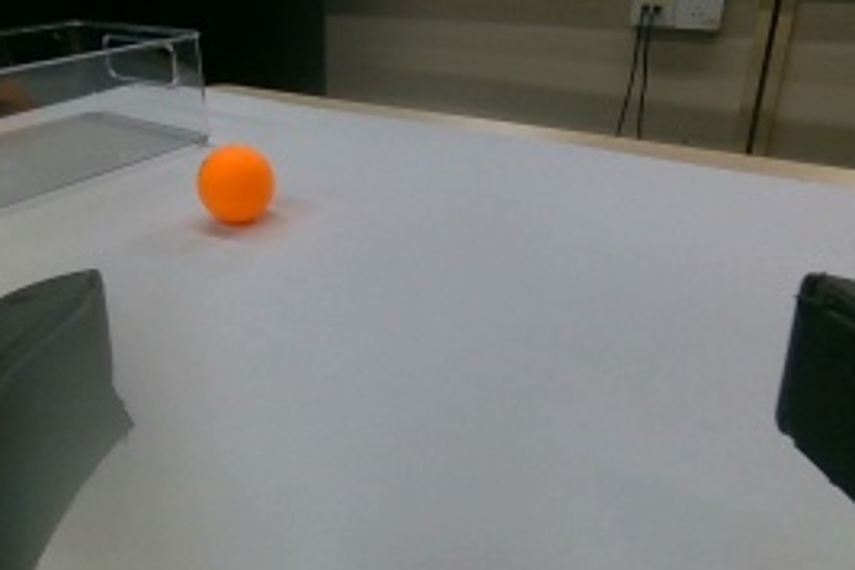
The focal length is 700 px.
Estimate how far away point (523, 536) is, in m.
0.18
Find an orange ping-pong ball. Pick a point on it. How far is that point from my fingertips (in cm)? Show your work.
Where the fingertips would meet: at (435, 289), depth ≈ 11.2 cm
Orange ping-pong ball: at (238, 184), depth ≈ 34.8 cm
Forward = object depth - fingertip depth = 34.8 - 11.2 = 23.6 cm
Right of the fingertips ≈ -7.9 cm
Down from the fingertips ≈ -3.9 cm
Total distance = √(forward² + right² + down²) = √(23.6² + (-7.9)² + (-3.9)²) = 25.2 cm
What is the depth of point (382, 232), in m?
0.35
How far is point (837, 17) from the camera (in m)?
1.24
